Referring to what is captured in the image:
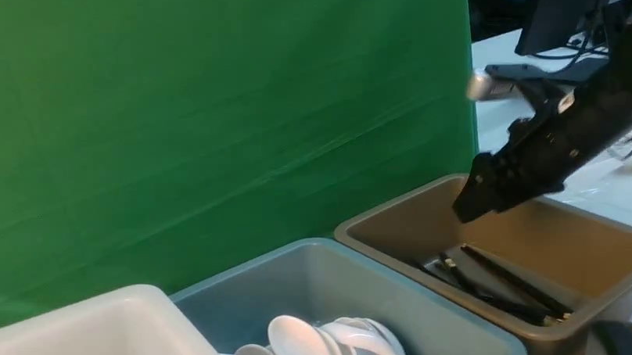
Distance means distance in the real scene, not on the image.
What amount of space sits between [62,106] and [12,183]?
7.2 centimetres

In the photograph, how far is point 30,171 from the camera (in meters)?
0.599

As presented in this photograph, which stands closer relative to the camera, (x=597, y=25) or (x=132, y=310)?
(x=132, y=310)

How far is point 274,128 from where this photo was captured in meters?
0.739

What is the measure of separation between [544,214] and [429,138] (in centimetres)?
17.5

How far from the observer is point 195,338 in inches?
21.10

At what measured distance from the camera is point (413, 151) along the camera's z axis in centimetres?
88.2

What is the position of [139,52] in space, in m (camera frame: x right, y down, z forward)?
(-0.151, -0.107, 0.627)

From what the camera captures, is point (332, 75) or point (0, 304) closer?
point (0, 304)

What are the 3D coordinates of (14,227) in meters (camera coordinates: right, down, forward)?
(-0.245, 0.041, 0.604)

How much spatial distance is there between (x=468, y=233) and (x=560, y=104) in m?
0.347

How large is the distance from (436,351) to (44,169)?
378 mm

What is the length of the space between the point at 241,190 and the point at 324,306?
16.4cm

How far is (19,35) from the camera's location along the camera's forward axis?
0.565 m

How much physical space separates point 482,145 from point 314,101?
0.592 meters

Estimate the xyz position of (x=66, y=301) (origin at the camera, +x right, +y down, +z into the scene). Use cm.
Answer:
(-21.9, 11.0, 64.9)

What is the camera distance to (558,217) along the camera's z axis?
803 mm

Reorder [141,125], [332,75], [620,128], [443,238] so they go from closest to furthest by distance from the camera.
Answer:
[620,128], [141,125], [332,75], [443,238]

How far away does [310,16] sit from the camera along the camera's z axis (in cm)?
72.7

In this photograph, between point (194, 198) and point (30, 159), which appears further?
point (194, 198)

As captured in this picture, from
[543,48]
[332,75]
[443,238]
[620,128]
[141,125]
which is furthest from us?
[543,48]

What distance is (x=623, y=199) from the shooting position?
101.0cm

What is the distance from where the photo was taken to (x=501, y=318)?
61.5 centimetres
